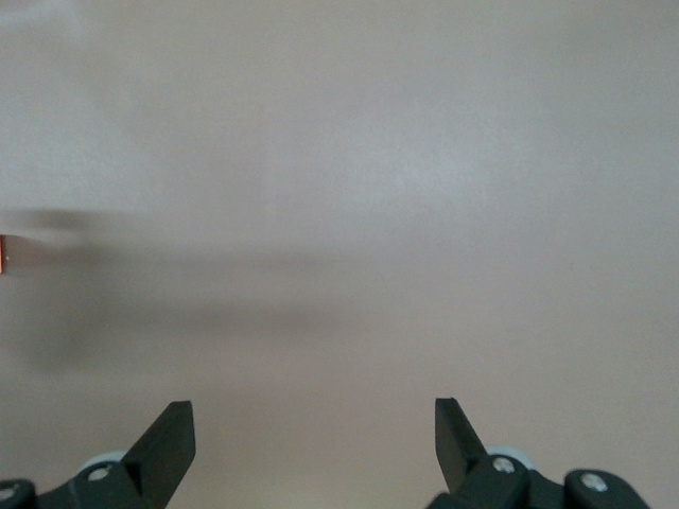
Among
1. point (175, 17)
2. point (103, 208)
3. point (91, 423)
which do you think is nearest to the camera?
point (175, 17)

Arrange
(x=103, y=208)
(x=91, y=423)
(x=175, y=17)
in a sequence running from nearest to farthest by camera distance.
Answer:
(x=175, y=17) < (x=103, y=208) < (x=91, y=423)

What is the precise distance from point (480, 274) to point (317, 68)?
1.282 feet

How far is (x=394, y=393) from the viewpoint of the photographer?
0.65 meters

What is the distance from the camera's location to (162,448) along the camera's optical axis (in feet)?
0.41

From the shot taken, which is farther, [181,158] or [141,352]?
[141,352]

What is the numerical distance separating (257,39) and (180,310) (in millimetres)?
426

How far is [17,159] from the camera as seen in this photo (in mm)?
626

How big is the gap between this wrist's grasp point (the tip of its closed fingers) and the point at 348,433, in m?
0.55

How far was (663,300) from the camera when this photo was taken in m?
0.62

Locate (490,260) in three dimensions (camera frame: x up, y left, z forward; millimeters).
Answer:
(-6, -226, 624)

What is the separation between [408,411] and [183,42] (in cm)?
66.1

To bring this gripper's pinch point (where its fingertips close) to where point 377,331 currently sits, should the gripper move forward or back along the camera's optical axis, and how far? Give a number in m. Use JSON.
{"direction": "forward", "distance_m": 0.479}

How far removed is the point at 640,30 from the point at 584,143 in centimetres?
16.9

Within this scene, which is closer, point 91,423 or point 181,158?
point 181,158

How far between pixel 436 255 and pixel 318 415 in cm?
31.8

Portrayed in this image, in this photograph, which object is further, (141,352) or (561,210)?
(141,352)

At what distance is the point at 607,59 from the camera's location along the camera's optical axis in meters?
0.58

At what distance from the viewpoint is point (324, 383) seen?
65.6cm

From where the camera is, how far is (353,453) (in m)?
0.67

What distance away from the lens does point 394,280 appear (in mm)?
633

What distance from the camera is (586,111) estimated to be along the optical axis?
592mm

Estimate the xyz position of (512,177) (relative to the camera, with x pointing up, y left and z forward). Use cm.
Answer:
(11.7, -25.4, 60.7)

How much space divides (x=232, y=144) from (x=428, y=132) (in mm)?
291

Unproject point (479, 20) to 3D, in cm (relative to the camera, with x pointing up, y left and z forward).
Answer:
(33.7, -19.5, 58.1)

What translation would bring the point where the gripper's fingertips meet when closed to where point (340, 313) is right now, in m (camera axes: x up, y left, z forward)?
(-0.029, -0.007, 0.478)

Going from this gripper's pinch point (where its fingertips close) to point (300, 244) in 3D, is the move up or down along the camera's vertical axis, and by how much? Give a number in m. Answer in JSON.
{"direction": "up", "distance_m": 0.078}
